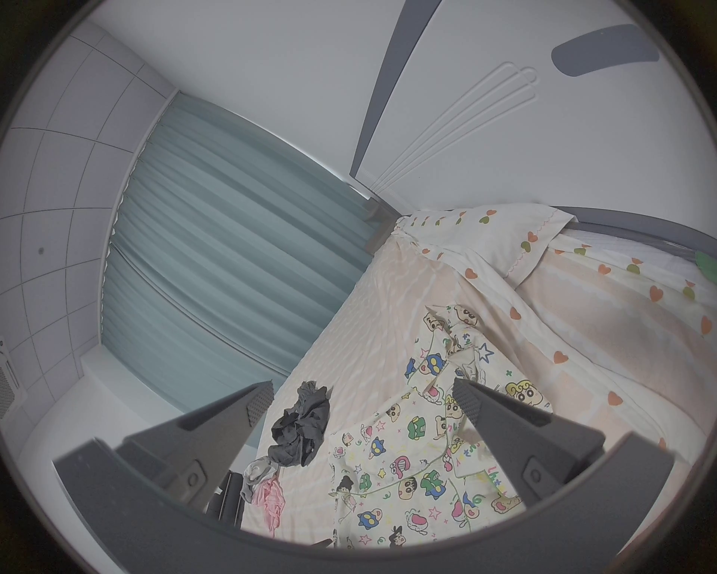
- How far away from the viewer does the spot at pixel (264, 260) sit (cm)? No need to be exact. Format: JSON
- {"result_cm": 144}
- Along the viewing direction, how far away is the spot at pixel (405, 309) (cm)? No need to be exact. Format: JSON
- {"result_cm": 46}
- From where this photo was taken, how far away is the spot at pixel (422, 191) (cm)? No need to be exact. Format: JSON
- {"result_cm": 68}
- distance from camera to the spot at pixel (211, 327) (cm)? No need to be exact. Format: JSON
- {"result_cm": 151}
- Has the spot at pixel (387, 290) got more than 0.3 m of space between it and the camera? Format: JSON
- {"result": true}
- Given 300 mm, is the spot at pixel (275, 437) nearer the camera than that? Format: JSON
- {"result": false}
